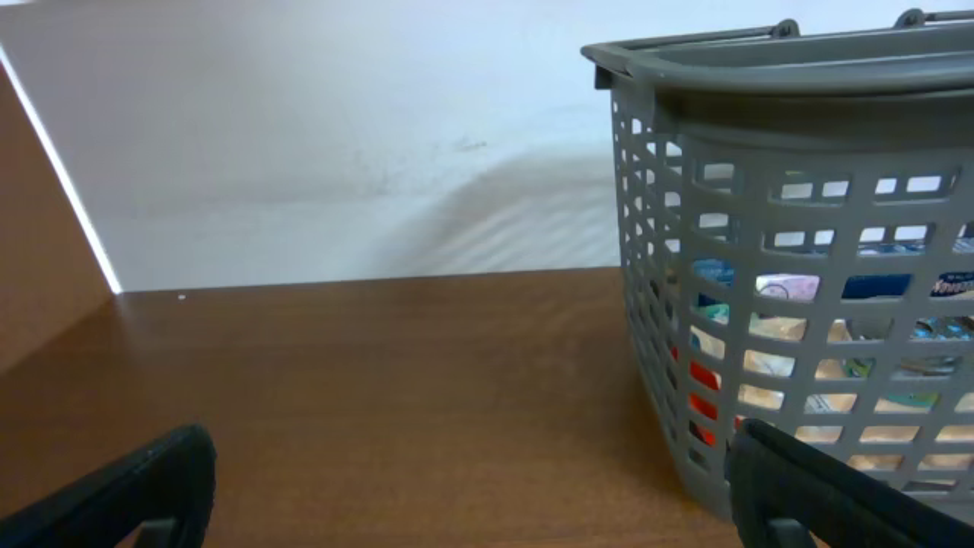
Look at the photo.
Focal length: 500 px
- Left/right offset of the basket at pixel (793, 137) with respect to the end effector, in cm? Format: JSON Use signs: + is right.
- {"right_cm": 11.7}
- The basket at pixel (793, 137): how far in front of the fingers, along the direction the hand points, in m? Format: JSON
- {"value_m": 0.122}
